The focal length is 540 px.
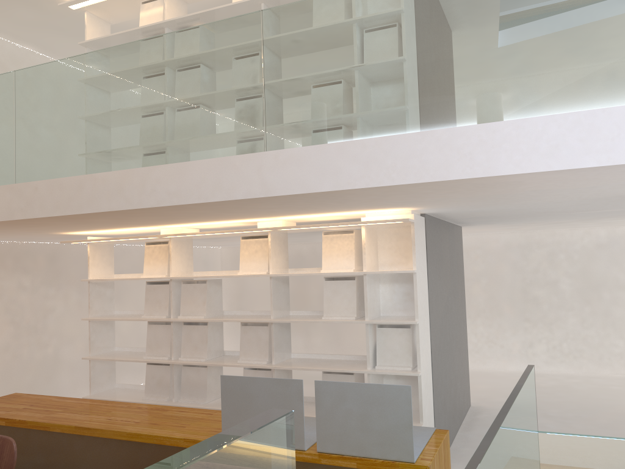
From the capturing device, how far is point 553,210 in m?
4.04

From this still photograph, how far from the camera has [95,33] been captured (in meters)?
4.89

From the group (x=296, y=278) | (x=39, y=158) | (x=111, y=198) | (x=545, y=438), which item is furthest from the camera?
(x=296, y=278)

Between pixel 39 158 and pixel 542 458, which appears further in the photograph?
pixel 39 158

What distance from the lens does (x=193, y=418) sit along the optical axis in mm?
3181

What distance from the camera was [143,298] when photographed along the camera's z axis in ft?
23.6

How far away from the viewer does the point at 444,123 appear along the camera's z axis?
2.41 meters

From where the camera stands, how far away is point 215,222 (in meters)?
4.02

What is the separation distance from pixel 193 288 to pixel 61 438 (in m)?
1.46

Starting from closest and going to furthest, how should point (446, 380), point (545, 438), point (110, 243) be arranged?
1. point (545, 438)
2. point (446, 380)
3. point (110, 243)

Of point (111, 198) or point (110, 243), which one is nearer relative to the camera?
point (111, 198)

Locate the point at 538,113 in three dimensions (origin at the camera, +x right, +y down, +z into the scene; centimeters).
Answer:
(94, -51, 226)

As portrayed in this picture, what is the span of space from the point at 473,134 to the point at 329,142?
0.69 meters

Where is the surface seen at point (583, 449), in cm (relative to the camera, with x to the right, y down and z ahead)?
(109, 86, 217)

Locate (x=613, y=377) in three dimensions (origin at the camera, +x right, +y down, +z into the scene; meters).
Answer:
(3.64, 1.73, 6.56)

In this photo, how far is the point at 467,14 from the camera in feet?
7.84

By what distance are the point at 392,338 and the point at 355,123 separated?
5.49 ft

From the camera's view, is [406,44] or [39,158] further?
[39,158]

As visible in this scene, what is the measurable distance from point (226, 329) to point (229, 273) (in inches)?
183

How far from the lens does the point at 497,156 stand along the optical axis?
2212 millimetres

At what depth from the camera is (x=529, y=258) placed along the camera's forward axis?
23.3 ft

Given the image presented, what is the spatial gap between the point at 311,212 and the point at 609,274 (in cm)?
498

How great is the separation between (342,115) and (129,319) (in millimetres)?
2718
